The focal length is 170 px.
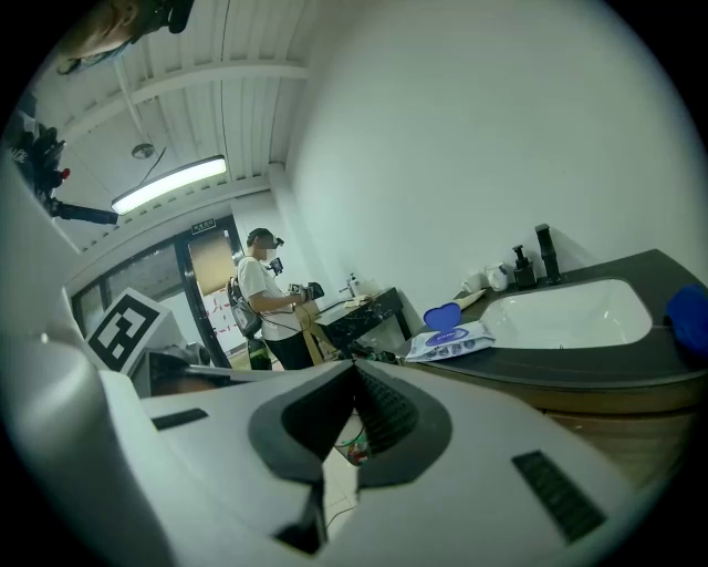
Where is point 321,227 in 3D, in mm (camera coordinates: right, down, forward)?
(-332, -543, 1636)

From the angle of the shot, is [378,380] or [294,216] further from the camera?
[294,216]

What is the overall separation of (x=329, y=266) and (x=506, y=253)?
5.213ft

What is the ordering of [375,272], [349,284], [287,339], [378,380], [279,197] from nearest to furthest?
[378,380] < [287,339] < [375,272] < [349,284] < [279,197]

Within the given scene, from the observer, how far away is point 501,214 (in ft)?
1.433

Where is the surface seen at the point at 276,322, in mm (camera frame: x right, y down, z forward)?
(-506, 272, 1008)

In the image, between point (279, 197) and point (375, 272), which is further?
point (279, 197)

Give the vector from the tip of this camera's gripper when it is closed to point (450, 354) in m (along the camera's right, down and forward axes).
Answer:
(0.225, 0.113, 0.220)

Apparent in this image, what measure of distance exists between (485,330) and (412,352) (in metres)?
0.186

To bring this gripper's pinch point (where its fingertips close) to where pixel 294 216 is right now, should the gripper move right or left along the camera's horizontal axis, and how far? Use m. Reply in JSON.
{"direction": "left", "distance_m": 0.725}

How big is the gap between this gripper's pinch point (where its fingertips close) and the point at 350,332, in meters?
0.781

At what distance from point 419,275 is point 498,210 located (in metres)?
0.487

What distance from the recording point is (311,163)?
1335mm

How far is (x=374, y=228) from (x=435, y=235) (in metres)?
0.419

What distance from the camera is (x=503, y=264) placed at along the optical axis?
478mm

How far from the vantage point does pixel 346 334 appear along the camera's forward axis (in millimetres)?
846

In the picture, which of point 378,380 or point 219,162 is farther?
point 219,162

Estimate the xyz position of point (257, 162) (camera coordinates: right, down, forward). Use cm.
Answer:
(-127.5, -156.5, 174.2)

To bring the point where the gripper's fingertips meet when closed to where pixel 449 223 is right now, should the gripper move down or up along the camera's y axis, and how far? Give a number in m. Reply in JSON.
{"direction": "up", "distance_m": 0.293}

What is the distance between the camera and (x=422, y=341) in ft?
1.349

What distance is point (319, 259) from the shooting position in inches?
76.72

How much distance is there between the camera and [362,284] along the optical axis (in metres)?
1.223

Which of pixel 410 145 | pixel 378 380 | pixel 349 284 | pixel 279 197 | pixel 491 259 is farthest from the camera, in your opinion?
pixel 279 197

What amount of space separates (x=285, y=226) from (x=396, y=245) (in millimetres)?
1612

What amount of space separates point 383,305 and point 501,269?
638 millimetres

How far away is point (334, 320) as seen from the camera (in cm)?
83.4

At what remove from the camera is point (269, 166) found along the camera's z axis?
1870 millimetres
